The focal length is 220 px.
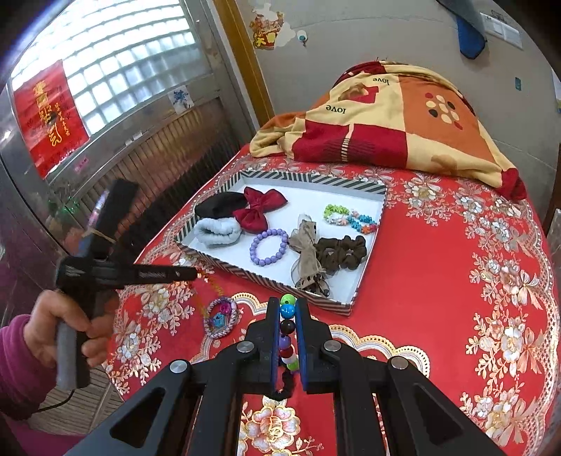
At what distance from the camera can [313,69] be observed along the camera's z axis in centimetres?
61.5

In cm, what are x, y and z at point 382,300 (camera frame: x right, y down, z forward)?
(12.4, 6.5, 24.5)

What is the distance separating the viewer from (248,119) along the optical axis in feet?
2.562

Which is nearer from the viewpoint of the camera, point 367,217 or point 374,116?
point 367,217

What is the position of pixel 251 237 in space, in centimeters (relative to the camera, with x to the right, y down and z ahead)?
(-5.3, -1.9, 37.1)

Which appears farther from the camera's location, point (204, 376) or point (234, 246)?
point (234, 246)

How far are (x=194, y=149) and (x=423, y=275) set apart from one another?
0.713 meters

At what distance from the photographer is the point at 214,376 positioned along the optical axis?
2.43 inches

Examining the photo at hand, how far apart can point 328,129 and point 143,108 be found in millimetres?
515

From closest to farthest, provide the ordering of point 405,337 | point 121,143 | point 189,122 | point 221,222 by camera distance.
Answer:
point 405,337 < point 221,222 < point 121,143 < point 189,122

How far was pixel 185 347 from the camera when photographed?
26.6cm

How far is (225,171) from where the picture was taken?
58.6 centimetres

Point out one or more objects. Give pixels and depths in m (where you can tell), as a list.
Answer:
- red bow (261, 208): 0.391 m
- tray (368, 189): 0.349 m
- amber bracelet (213, 283)
- sparkly purple bangle (222, 317)
- multicoloured bead bracelet (287, 327)
- brown scrunchie (341, 253): 0.283 m

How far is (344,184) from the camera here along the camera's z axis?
1.213ft

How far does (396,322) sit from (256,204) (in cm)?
30.1

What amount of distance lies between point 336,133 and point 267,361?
53.2 cm

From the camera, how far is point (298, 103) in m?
0.760

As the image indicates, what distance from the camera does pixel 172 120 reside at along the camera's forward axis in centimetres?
50.9
